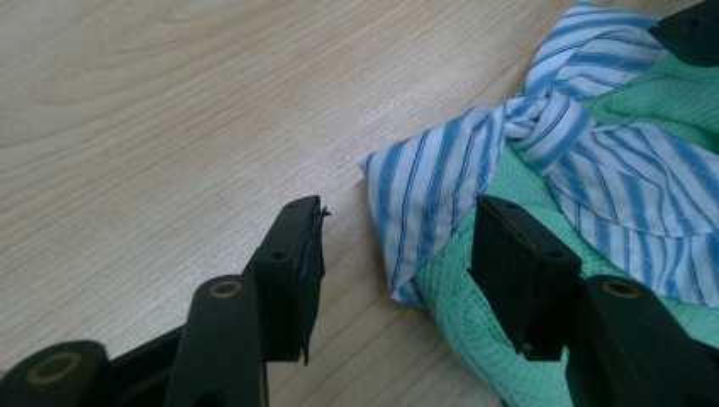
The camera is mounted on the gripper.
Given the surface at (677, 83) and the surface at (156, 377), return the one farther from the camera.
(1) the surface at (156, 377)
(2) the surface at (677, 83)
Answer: 2
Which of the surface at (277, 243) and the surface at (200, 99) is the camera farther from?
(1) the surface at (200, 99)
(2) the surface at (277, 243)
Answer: 1
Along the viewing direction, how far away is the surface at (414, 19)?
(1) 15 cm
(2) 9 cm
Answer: 1
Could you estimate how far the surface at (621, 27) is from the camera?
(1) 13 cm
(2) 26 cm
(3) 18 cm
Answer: 1
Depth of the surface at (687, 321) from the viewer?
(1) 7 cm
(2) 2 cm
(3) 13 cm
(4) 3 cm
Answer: 3
